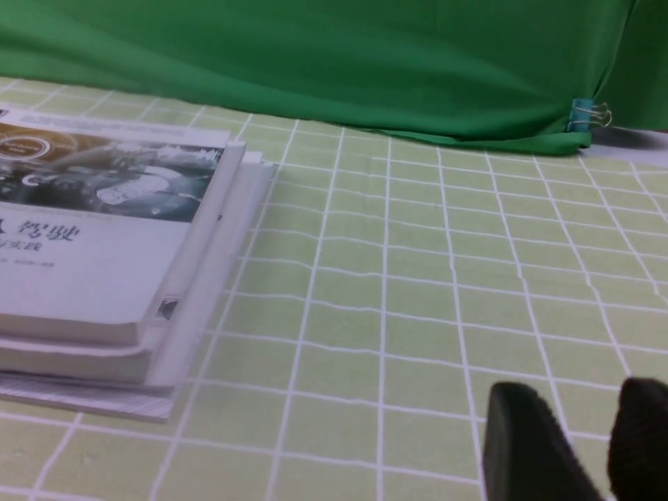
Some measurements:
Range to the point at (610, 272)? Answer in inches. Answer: About 17.4in from the camera.
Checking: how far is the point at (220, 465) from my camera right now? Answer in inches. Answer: Estimated at 11.1in.
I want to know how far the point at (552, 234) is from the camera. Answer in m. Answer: Roughly 0.482m.
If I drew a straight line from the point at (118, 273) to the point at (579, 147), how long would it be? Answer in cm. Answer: I'd say 45.1cm.
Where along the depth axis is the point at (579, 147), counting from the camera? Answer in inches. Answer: About 23.6in.
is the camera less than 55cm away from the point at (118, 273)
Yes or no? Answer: Yes
